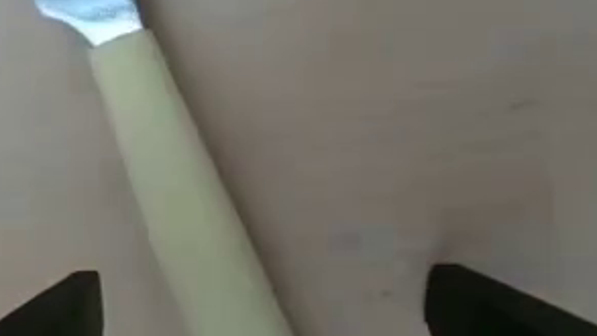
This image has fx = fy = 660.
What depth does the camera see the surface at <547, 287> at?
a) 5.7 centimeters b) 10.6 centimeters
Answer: b
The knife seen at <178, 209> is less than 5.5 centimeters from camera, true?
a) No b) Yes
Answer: a
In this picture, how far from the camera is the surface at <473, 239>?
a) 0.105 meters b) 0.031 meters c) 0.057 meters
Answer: a
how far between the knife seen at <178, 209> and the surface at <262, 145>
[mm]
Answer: 17 millimeters
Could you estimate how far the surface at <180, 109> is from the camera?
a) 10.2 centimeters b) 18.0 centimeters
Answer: a
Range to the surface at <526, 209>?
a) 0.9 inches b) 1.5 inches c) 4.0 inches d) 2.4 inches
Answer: c
